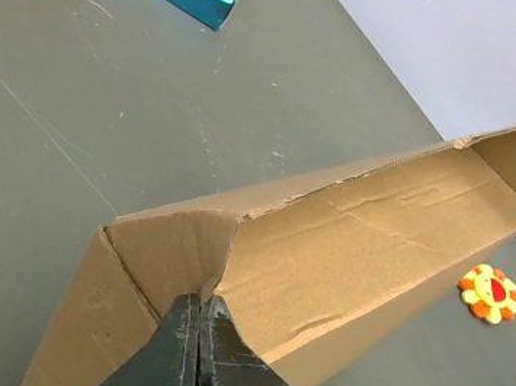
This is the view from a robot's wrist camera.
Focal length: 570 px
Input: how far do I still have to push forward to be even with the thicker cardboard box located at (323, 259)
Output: 4.9 cm more.
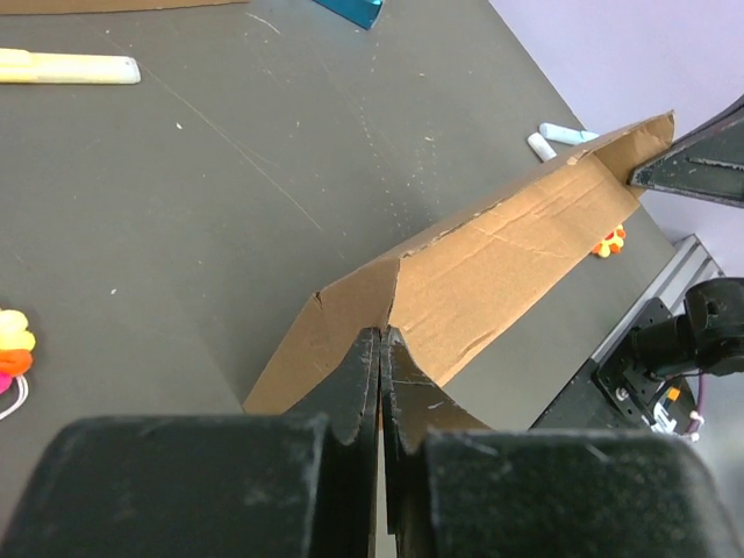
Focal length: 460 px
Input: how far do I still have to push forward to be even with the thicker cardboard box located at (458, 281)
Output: 5.2 cm more.
